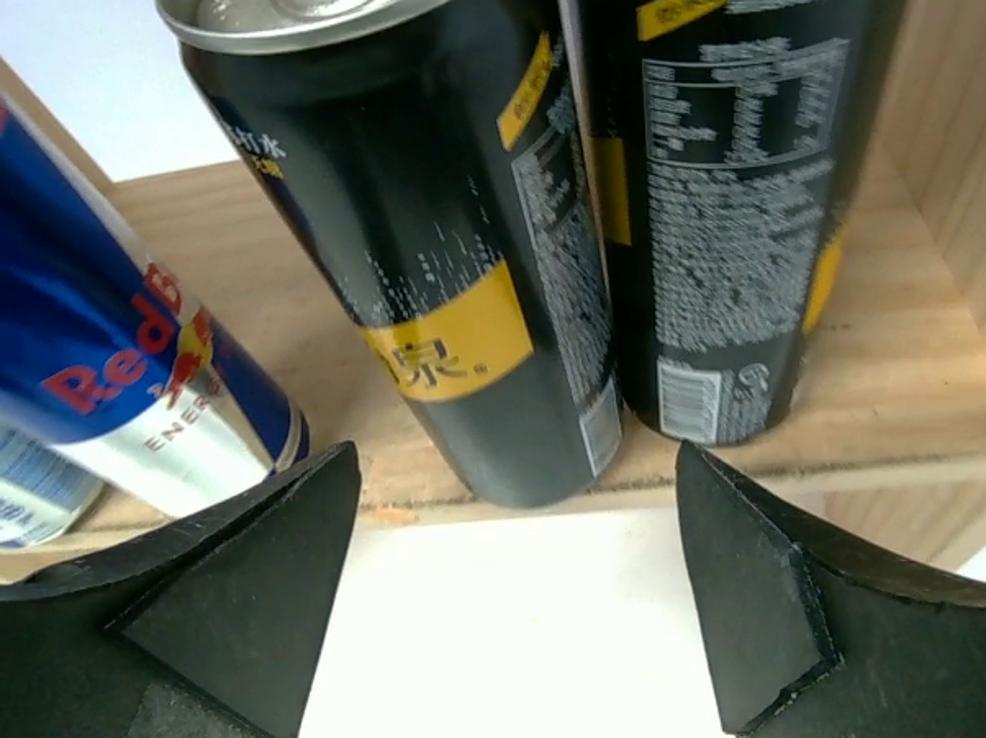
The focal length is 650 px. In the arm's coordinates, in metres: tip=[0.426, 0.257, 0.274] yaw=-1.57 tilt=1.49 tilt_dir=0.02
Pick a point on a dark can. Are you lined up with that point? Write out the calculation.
Dark can: at (732, 102)
Spot straight below the gripper: (514, 461)
Offset right in the image ≈ 0.050 m
Offset up in the image ≈ 0.024 m
Image right, in the arm's axes = (cos(yaw), sin(yaw)) = (cos(-1.57), sin(-1.57)) = (0.001, -1.000)
Image up, in the arm's axes = (-sin(yaw), cos(yaw)) = (1.000, 0.001)
Move = offset right × image right + offset up × image up = 0.050 × (0.001, -1.000) + 0.024 × (1.000, 0.001) = (0.024, -0.050) m
Goal = tip + move = (0.426, 0.257) + (0.024, -0.050) = (0.450, 0.207) m
Distance to move = √(0.024² + (-0.050)²) = 0.055 m
Lined up (within 0.02 m)? 0.055 ≥ 0.02, so no
